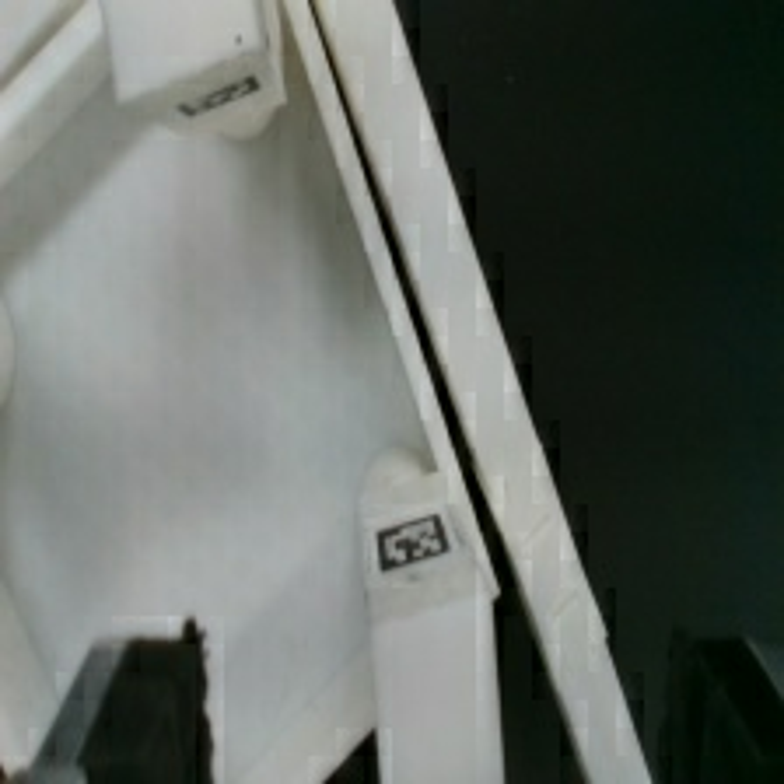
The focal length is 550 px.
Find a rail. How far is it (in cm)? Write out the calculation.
Location: (439, 281)
Endpoints: (457, 401), (516, 381)
Apparent span = sqrt((516 - 457)**2 + (401 - 381)**2) = 62 px
True span ~ 2.1 cm
Depth = focal length * true span / apparent span = 550 * 2.1 / 62 = 18.6 cm
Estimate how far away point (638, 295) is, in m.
0.224
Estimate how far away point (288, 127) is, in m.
0.201
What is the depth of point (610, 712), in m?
0.209
